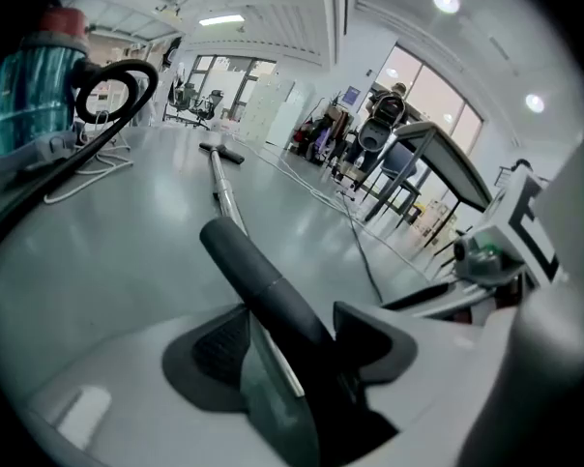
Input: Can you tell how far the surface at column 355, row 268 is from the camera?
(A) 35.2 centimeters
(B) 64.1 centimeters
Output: (A) 35.2 centimeters
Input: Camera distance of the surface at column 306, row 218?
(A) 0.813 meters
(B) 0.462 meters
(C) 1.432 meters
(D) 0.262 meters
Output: (B) 0.462 meters
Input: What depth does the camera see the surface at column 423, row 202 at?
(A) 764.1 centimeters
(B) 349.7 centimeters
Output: (B) 349.7 centimeters
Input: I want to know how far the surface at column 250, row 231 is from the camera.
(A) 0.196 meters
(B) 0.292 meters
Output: (B) 0.292 meters
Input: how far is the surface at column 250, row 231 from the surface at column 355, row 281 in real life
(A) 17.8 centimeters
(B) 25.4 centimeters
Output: (B) 25.4 centimeters
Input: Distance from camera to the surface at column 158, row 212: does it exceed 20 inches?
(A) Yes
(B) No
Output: (B) No
